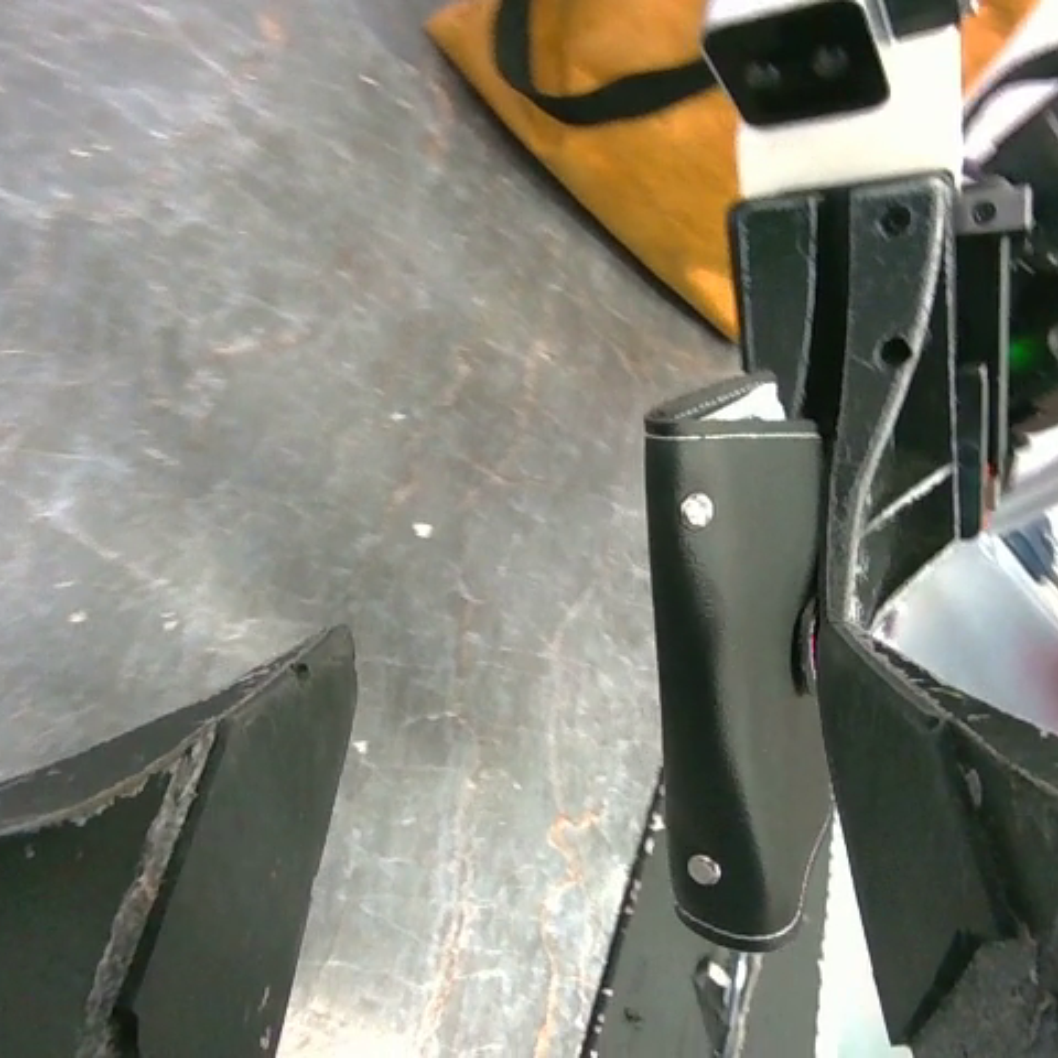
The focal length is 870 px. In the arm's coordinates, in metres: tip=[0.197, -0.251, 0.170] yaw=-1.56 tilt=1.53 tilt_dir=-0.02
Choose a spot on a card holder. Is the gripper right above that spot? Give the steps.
Card holder: at (730, 468)
Going straight down, the gripper lands at: (228, 866)
Gap right in the picture ≈ 0.013 m
Gap up in the picture ≈ 0.031 m
Picture right, in the arm's axes = (cos(yaw), sin(yaw)) = (cos(-1.56), sin(-1.56)) = (0.011, -1.000)
Picture up, in the arm's axes = (-sin(yaw), cos(yaw)) = (1.000, 0.011)
Move = gap right * picture right + gap up * picture up = 0.013 * (0.011, -1.000) + 0.031 * (1.000, 0.011) = (0.031, -0.013) m
Target = tip + move = (0.197, -0.251) + (0.031, -0.013) = (0.228, -0.264) m
Distance to move = sqrt(0.031^2 + (-0.013)^2) = 0.034 m
Lined up (within 0.02 m)? 0.034 >= 0.02, so no
